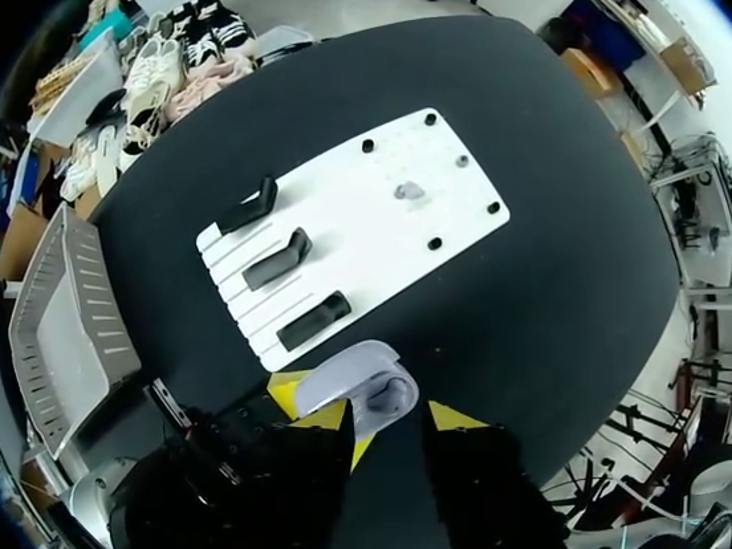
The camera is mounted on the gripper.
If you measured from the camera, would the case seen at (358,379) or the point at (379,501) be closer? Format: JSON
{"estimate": "case seen at (358,379)"}
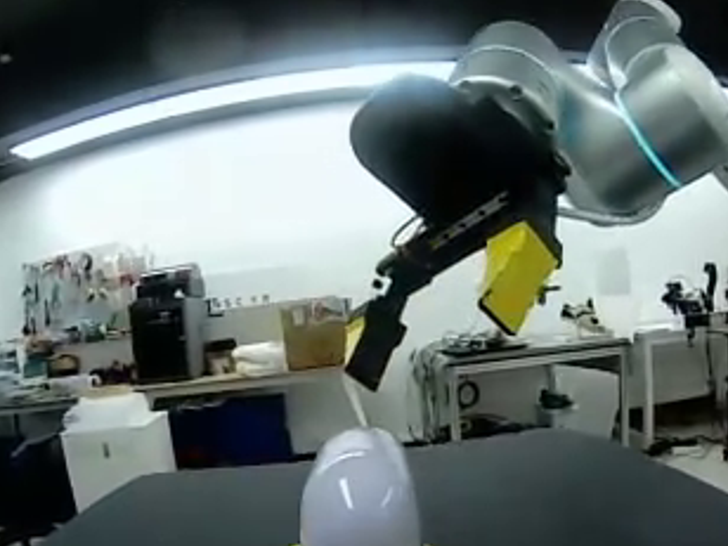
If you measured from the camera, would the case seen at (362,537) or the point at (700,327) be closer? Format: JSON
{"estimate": "case seen at (362,537)"}
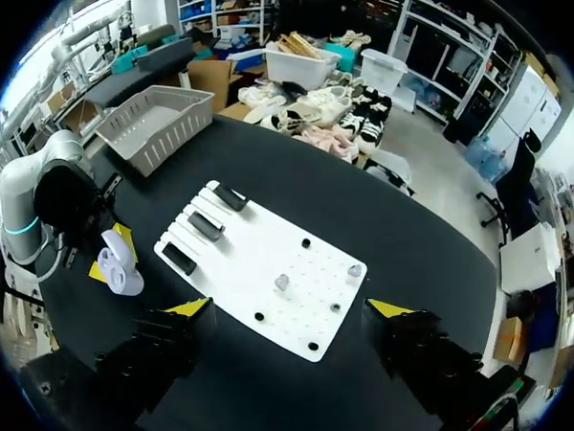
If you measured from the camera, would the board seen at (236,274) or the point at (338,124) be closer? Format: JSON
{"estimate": "board seen at (236,274)"}
